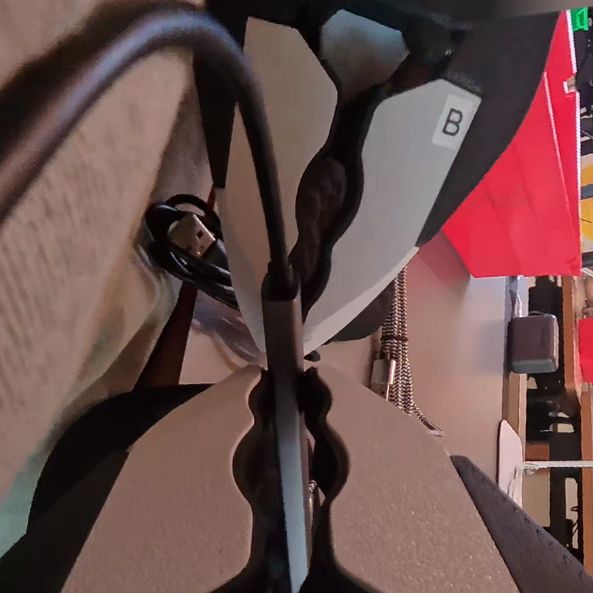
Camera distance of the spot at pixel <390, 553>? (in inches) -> approx. 2.7 inches
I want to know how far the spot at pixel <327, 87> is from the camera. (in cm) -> approx. 14.2 centimeters
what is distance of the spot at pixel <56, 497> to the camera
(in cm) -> approx. 12.0 centimeters
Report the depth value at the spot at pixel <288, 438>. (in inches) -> approx. 5.2 inches
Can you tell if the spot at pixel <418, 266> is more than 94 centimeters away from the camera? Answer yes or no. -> no
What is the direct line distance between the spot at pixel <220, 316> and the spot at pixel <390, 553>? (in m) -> approx. 0.142 meters
